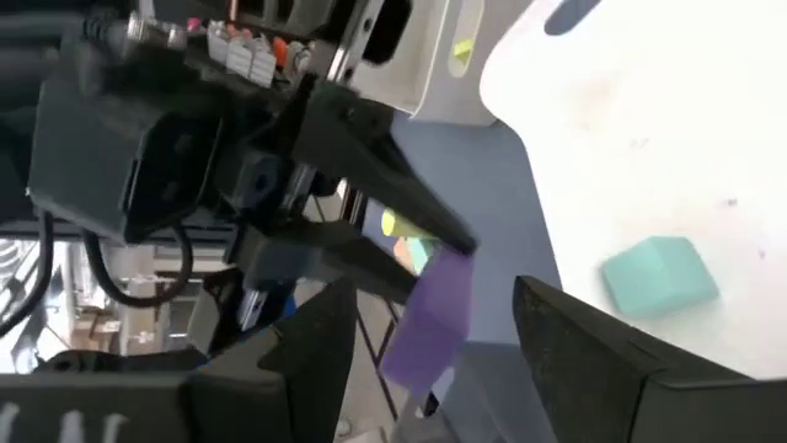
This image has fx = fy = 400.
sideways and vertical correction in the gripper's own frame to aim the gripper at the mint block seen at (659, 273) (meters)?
0.108m to the right, then 0.028m down
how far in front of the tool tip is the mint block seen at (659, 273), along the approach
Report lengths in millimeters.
about 62mm
